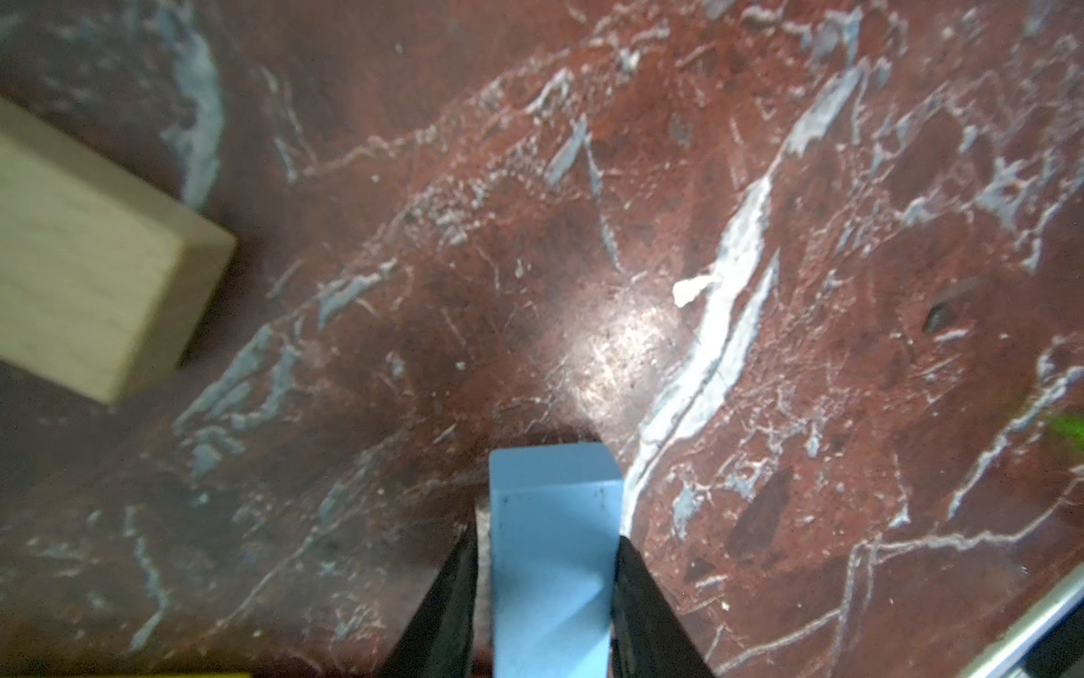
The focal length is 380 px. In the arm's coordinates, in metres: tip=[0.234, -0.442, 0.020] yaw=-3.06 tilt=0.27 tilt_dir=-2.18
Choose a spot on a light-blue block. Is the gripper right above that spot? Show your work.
Light-blue block: at (555, 486)
Spot straight below the gripper: (541, 552)
Error right in the picture ≈ 0.001 m
Error up in the picture ≈ 0.025 m
Picture right, in the arm's axes = (cos(yaw), sin(yaw)) = (cos(-3.06), sin(-3.06)) = (-0.997, -0.082)
Picture up, in the arm's axes = (-sin(yaw), cos(yaw)) = (0.082, -0.997)
Move = error right × picture right + error up × picture up = 0.001 × (-0.997, -0.082) + 0.025 × (0.082, -0.997) = (0.001, -0.025) m
New position = tip + move = (0.234, -0.442) + (0.001, -0.025) = (0.235, -0.467) m
Length of the move = √(0.001² + (-0.025)²) = 0.025 m
Lined up (within 0.02 m)? 0.025 ≥ 0.02, so no
